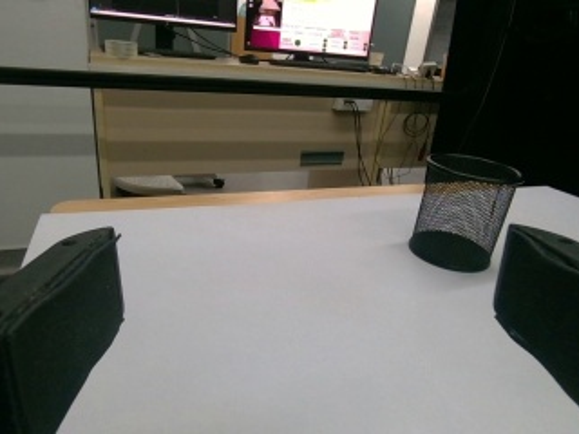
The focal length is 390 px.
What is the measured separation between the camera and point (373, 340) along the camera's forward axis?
28.5 centimetres

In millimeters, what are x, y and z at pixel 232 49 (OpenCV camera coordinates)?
(-274, -797, 1853)

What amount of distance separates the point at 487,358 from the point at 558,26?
1556 mm

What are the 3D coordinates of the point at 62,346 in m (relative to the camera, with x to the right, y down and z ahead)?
(-0.039, 0.022, 0.065)

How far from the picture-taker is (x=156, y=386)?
0.225 m

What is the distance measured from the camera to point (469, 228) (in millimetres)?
381

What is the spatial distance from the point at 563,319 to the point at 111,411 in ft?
0.700

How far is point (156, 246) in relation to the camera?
0.377 metres

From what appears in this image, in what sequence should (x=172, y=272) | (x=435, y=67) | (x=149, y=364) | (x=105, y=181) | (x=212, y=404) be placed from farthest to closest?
(x=435, y=67)
(x=105, y=181)
(x=172, y=272)
(x=149, y=364)
(x=212, y=404)

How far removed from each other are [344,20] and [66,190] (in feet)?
4.652

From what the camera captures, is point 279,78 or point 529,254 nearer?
point 529,254

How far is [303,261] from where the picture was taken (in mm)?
382

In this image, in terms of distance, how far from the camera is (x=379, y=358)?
26.9 centimetres

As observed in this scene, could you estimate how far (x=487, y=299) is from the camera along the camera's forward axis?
0.354 m

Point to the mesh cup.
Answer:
[464,212]

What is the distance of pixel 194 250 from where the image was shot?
37.8cm

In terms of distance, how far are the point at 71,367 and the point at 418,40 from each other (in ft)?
19.492

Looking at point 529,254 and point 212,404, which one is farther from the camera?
point 212,404
